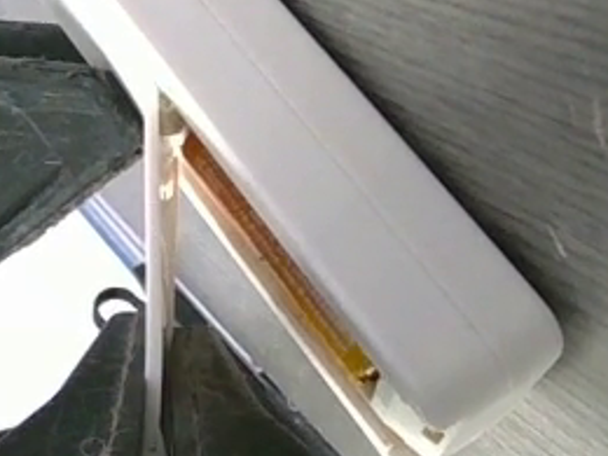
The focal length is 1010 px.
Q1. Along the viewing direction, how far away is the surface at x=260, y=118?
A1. 13 cm

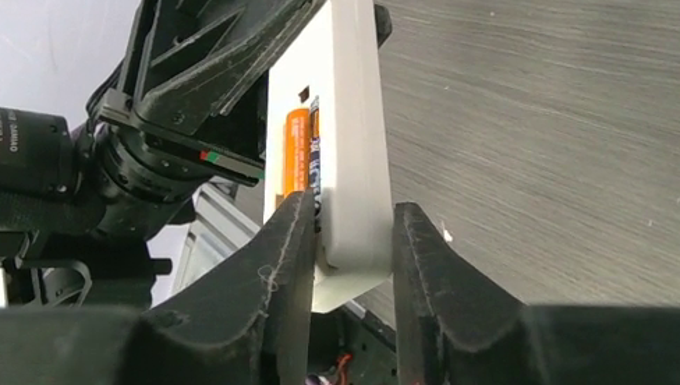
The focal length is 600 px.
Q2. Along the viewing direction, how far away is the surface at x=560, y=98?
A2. 43 cm

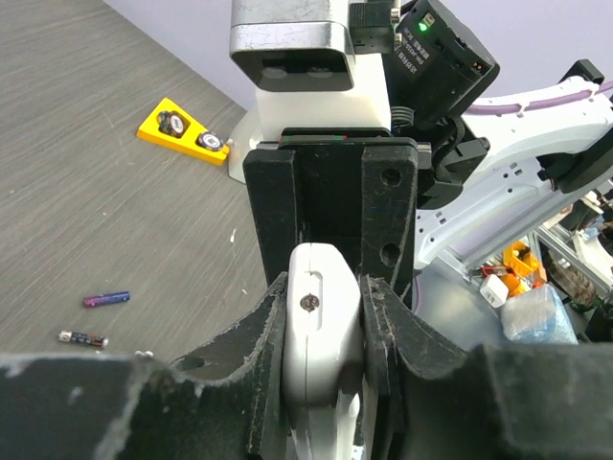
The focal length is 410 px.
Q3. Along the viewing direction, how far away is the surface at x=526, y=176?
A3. 46 cm

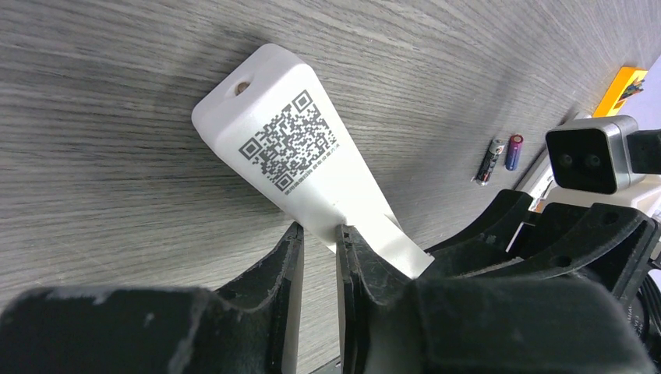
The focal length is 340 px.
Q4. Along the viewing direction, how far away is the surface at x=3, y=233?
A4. 8 cm

